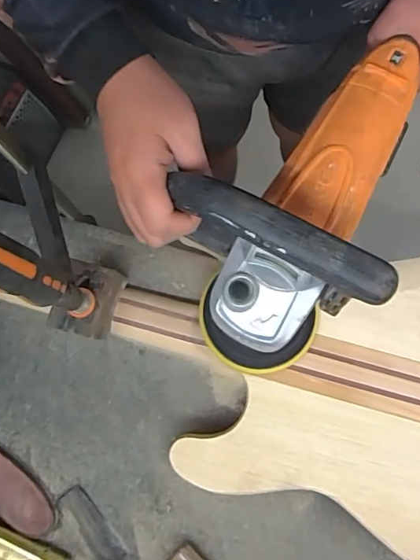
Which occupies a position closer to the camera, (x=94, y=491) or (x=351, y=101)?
(x=351, y=101)

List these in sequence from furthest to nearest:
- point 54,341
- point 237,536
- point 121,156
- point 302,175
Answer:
point 54,341
point 237,536
point 302,175
point 121,156

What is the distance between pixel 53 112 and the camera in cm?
137.5

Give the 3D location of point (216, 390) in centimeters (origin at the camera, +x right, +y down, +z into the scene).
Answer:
(0.8, 11.6, 51.2)

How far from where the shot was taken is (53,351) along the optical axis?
0.530 metres

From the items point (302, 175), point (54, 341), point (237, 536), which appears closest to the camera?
point (302, 175)

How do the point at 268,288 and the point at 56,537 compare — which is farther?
the point at 56,537

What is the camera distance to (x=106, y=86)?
348 millimetres

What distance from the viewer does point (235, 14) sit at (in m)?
0.363

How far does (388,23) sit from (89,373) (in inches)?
18.24

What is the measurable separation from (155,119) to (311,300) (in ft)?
0.621

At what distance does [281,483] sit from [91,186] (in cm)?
119.1

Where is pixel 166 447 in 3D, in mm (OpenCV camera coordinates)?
(-44, 172, 504)

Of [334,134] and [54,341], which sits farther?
[54,341]

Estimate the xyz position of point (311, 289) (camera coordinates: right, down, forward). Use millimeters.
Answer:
(84, 6, 380)

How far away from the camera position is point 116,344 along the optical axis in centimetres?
52.8

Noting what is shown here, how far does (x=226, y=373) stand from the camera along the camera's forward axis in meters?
0.511

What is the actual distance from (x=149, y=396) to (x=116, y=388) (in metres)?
0.036

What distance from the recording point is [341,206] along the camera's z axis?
372mm

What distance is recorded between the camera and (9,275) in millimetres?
298

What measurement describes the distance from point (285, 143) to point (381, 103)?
2.042 feet

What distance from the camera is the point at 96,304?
46.8 cm

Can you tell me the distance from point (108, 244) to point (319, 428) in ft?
1.005
